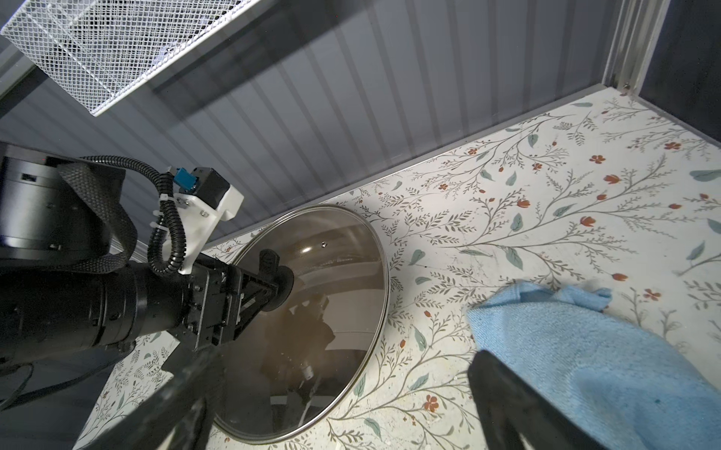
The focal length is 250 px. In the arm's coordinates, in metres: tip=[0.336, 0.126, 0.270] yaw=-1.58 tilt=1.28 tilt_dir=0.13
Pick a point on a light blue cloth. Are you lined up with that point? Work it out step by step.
Light blue cloth: at (612, 375)
Spot straight below the gripper: (458, 447)
Gap right in the image ~ 0.137 m
Gap up in the image ~ 0.031 m
Image right, in the arm's axes = (cos(yaw), sin(yaw)) = (cos(-1.58), sin(-1.58)) = (-0.009, -1.000)
Image up, in the arm's axes = (-sin(yaw), cos(yaw)) = (1.000, -0.009)
Move = gap right * image right + gap up * image up = 0.137 * (-0.009, -1.000) + 0.031 * (1.000, -0.009) = (0.030, -0.137) m
Goal = tip + move = (0.336, 0.126) + (0.030, -0.137) = (0.366, -0.011) m
Distance to move = sqrt(0.030**2 + (-0.137)**2) = 0.140 m
Lined up (within 0.02 m)? 0.140 >= 0.02, so no
